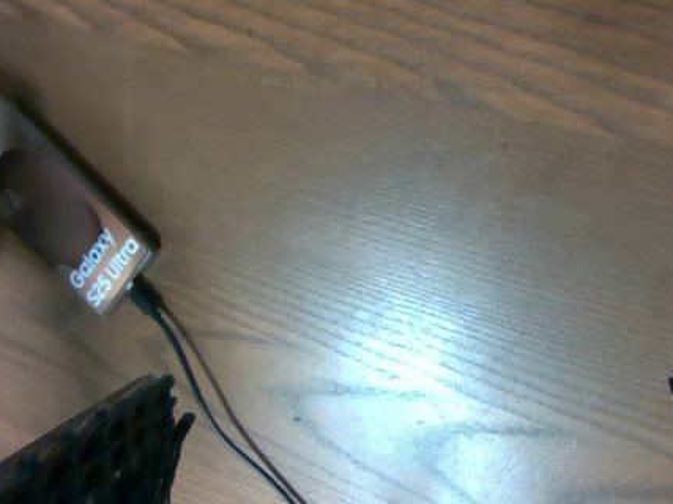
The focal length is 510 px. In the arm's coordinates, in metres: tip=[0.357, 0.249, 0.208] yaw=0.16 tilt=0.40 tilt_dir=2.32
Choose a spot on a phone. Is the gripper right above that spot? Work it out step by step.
Phone: at (40, 188)
Spot straight below the gripper: (493, 242)
Error right in the picture ≈ -0.324 m
Error up in the picture ≈ 0.026 m
Picture right, in the arm's axes = (cos(yaw), sin(yaw)) = (cos(0.16), sin(0.16)) = (0.987, 0.159)
Picture up, in the arm's axes = (-sin(yaw), cos(yaw)) = (-0.159, 0.987)
Move = error right × picture right + error up × picture up = -0.324 × (0.987, 0.159) + 0.026 × (-0.159, 0.987) = (-0.324, -0.026) m
New position = tip + move = (0.357, 0.249) + (-0.324, -0.026) = (0.033, 0.223) m
Length of the move = √((-0.324)² + (-0.026)²) = 0.325 m
Lined up (within 0.02 m)? 0.325 ≥ 0.02, so no
